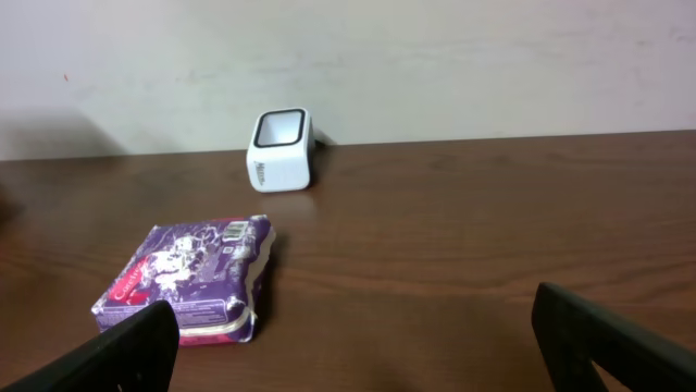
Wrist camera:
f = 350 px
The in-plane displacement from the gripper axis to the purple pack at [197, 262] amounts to 12.8 centimetres to the left and 10.8 centimetres down.
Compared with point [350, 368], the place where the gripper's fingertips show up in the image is higher.
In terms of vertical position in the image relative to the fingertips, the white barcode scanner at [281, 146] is further up.
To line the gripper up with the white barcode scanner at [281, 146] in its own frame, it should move 9.2 centimetres to the left and 7.3 centimetres down.
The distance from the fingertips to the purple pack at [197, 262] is 24.5 centimetres.
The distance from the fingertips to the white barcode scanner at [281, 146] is 42.2 centimetres.
